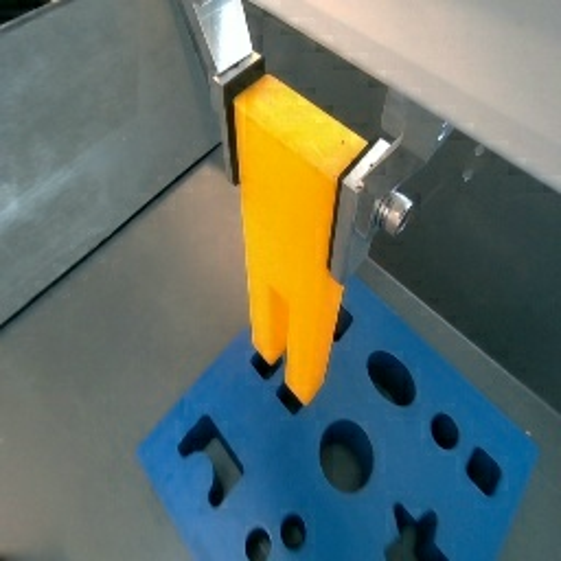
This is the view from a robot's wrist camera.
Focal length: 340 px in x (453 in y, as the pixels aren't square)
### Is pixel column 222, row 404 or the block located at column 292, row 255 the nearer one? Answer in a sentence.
Of pixel column 222, row 404 and the block located at column 292, row 255, the shallower in depth is the block located at column 292, row 255.

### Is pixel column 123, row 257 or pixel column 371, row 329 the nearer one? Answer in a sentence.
Of pixel column 123, row 257 and pixel column 371, row 329, the shallower in depth is pixel column 371, row 329.

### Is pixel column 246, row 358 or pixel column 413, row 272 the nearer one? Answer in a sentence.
Of pixel column 246, row 358 and pixel column 413, row 272, the shallower in depth is pixel column 246, row 358.

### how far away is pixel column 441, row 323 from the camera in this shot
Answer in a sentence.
In camera coordinates, pixel column 441, row 323 has a depth of 37.4 cm.

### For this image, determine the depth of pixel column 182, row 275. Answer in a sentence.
Seen from the camera, pixel column 182, row 275 lies at a depth of 41.0 cm.

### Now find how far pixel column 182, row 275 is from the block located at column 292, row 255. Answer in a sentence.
Measured point to point, the block located at column 292, row 255 and pixel column 182, row 275 are 28.7 cm apart.

